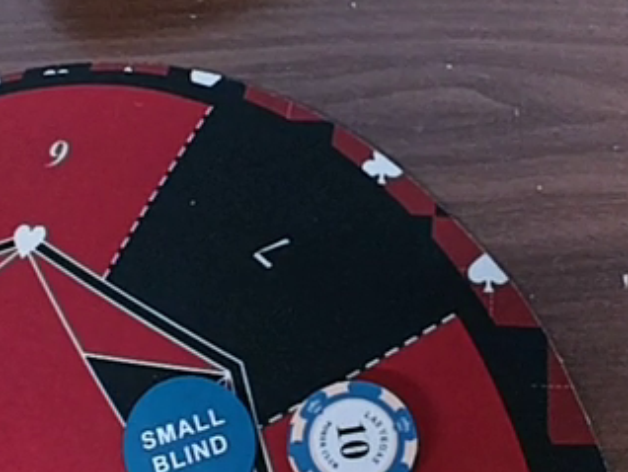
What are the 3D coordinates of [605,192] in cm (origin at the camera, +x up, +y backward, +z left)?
(1.6, -24.2, -11.2)

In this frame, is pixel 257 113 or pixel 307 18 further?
pixel 307 18

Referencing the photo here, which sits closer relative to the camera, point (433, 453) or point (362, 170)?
point (433, 453)

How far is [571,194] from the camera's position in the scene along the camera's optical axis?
0.244 m

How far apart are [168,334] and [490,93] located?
16.3cm

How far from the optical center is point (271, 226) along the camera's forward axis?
257 mm

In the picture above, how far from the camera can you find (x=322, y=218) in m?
0.254

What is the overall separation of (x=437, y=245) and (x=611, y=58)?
12.3cm

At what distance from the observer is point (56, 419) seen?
0.235 m

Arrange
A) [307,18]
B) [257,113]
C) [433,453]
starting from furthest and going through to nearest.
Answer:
[307,18] → [257,113] → [433,453]

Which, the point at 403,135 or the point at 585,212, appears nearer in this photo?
the point at 585,212

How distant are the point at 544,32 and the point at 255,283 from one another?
170 millimetres

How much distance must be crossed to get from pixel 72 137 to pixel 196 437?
0.499 feet

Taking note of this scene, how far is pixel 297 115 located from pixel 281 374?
10.9 cm

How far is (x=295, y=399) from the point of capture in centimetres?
22.5

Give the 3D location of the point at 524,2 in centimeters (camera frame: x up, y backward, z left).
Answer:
(11.1, -29.3, -9.8)

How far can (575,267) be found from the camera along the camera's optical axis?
231mm

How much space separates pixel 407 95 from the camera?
0.277m

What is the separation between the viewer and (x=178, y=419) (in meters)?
0.225

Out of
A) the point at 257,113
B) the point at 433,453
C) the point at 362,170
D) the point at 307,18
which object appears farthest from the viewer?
the point at 307,18

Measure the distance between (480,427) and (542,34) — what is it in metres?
0.178

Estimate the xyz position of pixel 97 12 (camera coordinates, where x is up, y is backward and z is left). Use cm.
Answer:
(11.6, -33.6, 11.9)

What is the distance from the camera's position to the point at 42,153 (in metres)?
0.294
